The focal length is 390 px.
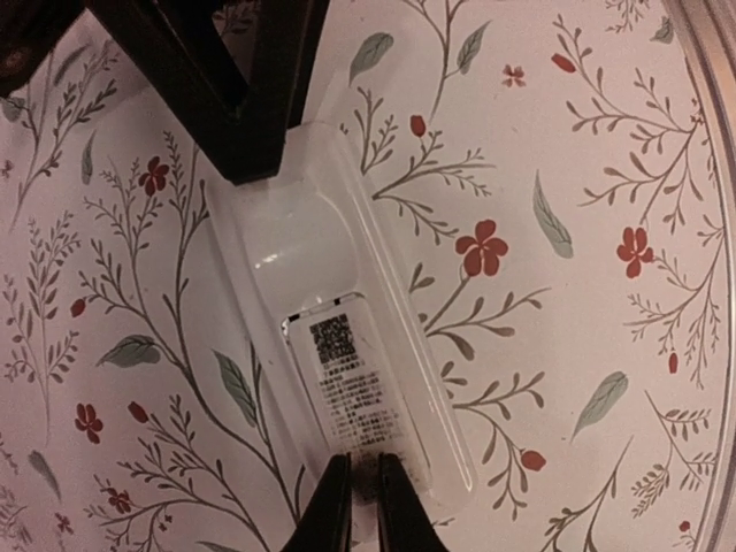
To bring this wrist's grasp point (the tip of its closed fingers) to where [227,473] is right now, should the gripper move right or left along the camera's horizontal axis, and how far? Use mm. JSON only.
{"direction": "left", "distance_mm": 50}

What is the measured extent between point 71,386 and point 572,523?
21.1 centimetres

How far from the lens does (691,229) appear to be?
0.406 feet

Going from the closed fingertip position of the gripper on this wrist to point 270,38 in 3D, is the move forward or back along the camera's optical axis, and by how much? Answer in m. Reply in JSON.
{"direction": "back", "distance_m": 0.019}

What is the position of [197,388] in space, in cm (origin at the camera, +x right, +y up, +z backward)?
(-5.9, -4.2, -12.6)

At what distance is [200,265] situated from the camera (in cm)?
12.9

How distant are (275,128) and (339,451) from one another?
84mm

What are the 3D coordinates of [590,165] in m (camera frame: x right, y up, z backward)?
(0.085, 0.039, -0.127)

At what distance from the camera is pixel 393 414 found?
0.320 ft

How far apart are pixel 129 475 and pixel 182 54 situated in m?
0.152

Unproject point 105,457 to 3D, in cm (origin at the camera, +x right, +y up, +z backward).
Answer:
(-10.8, -7.8, -12.5)

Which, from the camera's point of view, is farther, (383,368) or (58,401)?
(58,401)

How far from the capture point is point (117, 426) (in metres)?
0.126

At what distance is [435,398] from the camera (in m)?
0.118

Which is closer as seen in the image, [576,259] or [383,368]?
[383,368]

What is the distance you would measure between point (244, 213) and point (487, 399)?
3.84 inches

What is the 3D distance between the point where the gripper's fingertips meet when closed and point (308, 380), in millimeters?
29

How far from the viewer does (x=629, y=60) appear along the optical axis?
0.425ft

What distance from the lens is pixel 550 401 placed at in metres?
0.122

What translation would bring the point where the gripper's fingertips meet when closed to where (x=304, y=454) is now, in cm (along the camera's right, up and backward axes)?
(-2.1, -1.1, -3.1)

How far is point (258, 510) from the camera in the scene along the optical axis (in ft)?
0.402

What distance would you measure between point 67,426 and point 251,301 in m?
0.109

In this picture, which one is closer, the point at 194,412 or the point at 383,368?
the point at 383,368

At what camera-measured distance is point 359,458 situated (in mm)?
96

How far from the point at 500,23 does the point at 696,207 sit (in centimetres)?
11.3
